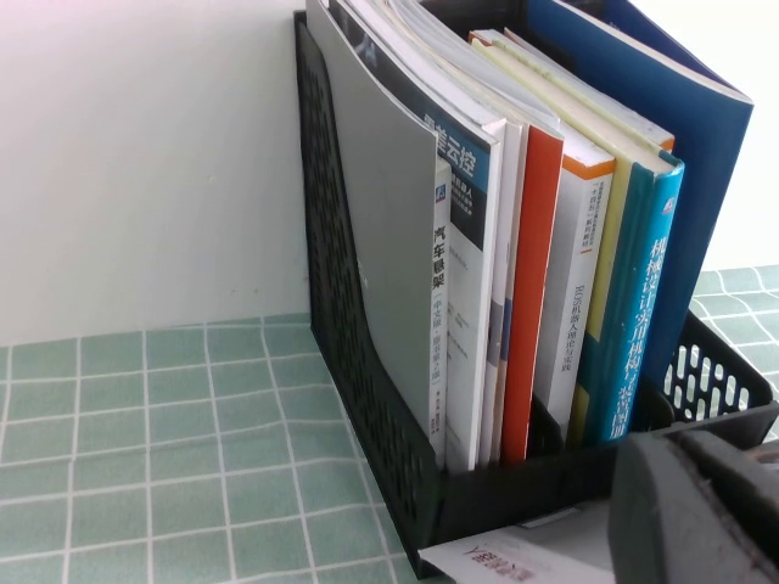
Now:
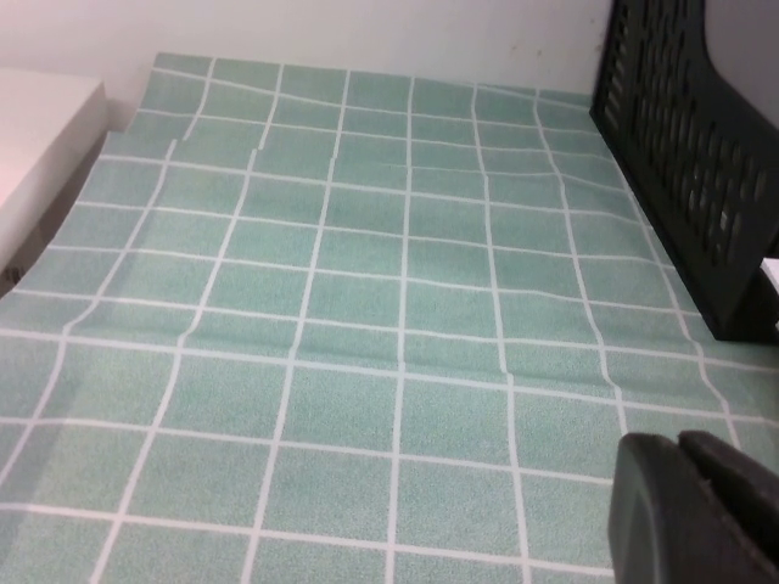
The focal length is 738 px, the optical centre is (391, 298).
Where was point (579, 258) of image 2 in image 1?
[307, 517]
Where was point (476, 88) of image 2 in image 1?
[206, 328]
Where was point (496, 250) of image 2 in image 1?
[233, 529]
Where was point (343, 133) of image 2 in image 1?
[81, 415]
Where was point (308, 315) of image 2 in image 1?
out of view
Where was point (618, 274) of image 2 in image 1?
[339, 527]
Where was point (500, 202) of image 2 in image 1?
[235, 470]
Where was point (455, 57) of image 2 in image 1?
[181, 306]
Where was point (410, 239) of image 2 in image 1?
[154, 540]
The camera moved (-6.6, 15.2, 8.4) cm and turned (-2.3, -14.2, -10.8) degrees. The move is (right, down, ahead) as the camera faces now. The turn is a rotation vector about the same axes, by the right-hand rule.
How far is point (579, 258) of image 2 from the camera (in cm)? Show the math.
Same point in image 1: (307, 517)
Lens distortion: small
Without the rotation = (307, 517) rotated by (2.3, 14.2, 10.8) degrees = (453, 482)
Shift in y = 482 − 258 = 224 px
Pixels from centre = 482 − 298 = 184 px
Depth = (focal length × move down − pixels from centre × move ahead) / shift = (738 × 15.2 − 184 × 8.4) / 224 = (11217.6 − 1545.6) / 224 = 9672 / 224 = 43.2 cm
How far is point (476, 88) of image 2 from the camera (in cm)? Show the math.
Same point in image 1: (206, 328)
Lens distortion: small
Without the rotation = (206, 328) rotated by (2.3, 14.2, 10.8) degrees = (392, 281)
Shift in y = 281 − 88 = 193 px
Pixels from centre = 281 − 298 = -17 px
Depth = (focal length × move down − pixels from centre × move ahead) / shift = (738 × 15.2 − (-17) × 8.4) / 193 = (11217.6 − (-142.8)) / 193 = 11360.4 / 193 = 58.9 cm
